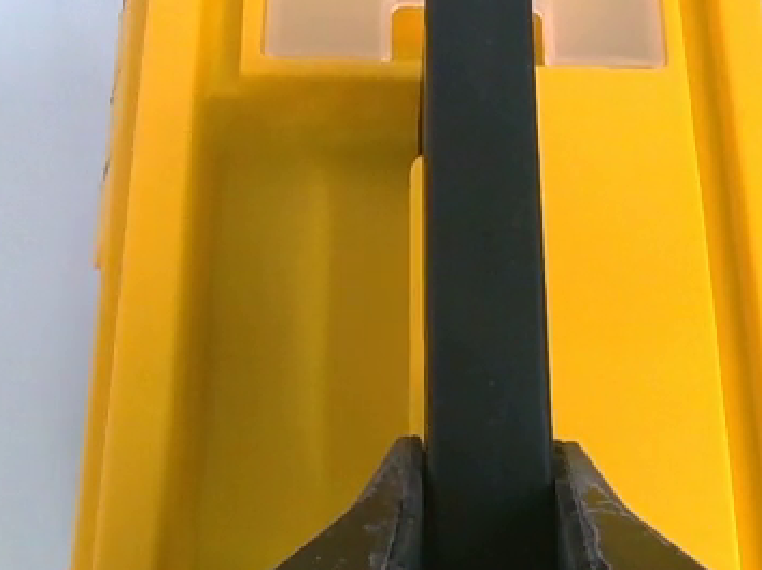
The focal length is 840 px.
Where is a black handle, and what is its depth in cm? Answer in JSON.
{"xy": [481, 229], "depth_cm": 13.2}
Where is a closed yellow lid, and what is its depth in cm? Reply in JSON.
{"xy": [233, 379], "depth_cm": 17.5}
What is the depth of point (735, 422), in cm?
17.4
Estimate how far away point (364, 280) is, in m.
0.182
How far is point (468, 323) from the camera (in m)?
0.128
